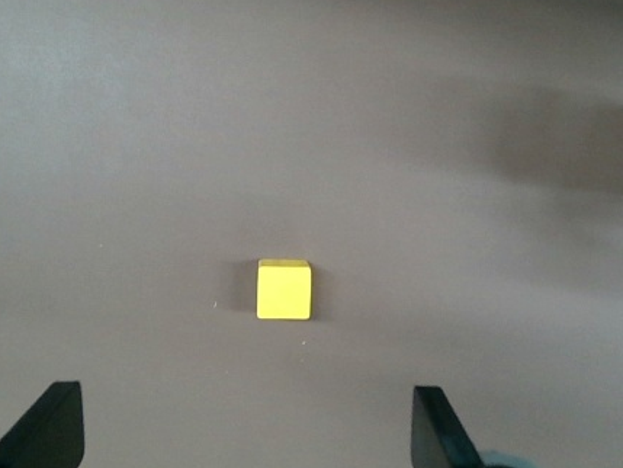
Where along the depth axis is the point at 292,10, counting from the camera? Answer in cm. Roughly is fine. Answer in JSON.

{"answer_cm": 55}

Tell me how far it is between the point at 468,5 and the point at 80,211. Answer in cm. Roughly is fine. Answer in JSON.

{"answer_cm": 45}

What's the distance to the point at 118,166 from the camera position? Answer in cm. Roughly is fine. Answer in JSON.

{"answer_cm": 56}

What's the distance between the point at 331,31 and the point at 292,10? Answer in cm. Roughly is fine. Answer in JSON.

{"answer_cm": 4}

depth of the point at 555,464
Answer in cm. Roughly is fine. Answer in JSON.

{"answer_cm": 62}

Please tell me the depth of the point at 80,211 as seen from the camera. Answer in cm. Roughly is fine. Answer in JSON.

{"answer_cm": 56}

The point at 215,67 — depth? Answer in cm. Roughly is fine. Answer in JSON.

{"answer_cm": 55}

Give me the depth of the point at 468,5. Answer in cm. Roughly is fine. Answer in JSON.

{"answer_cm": 56}

